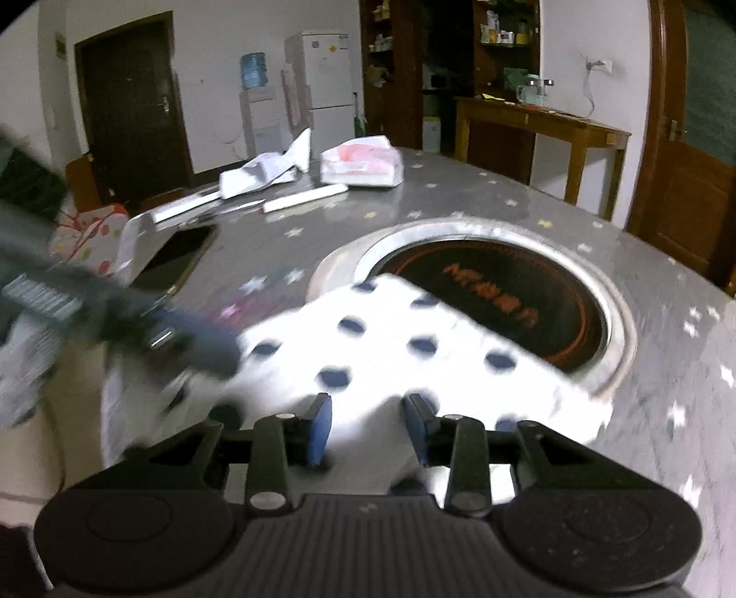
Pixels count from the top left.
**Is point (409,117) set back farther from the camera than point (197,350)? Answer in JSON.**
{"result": true}

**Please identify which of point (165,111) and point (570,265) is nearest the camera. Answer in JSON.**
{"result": "point (570,265)"}

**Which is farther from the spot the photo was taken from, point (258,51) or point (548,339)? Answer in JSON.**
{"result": "point (258,51)"}

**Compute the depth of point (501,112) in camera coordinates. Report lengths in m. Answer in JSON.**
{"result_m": 1.34}

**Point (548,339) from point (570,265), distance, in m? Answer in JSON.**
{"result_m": 0.15}

